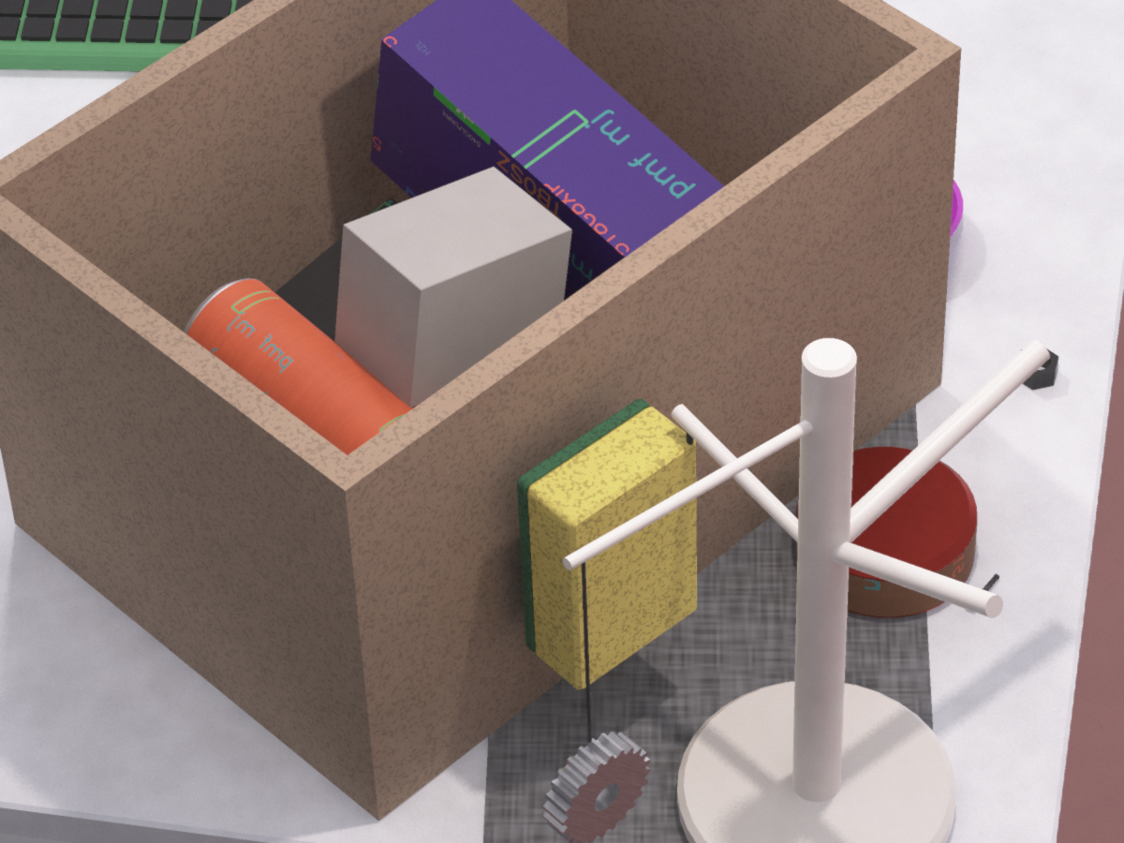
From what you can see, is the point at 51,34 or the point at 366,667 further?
the point at 51,34

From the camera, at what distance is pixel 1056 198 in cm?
202.8

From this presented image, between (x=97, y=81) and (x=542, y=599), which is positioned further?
(x=97, y=81)

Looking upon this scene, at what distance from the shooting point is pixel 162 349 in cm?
165.8

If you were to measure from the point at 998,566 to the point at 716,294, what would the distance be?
0.22m

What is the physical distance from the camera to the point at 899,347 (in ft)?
6.18

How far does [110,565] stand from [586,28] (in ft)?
1.24

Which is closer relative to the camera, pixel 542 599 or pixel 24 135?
pixel 542 599

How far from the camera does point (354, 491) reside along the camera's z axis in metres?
1.60

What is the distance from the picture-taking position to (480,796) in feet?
5.80

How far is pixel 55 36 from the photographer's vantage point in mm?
2113

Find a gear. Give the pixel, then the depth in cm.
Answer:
(597,788), 159.2 cm

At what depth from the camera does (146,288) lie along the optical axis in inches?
72.64

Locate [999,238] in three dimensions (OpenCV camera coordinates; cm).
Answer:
(22.5, -9.4, 200.9)

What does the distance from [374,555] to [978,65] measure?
605 millimetres

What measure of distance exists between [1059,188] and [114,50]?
513 mm

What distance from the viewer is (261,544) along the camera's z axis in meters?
1.69

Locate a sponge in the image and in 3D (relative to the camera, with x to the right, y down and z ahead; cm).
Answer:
(624,574), at (2.7, 6.7, 169.9)

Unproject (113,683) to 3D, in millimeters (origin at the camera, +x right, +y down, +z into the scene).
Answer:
(-209, 122, 1820)
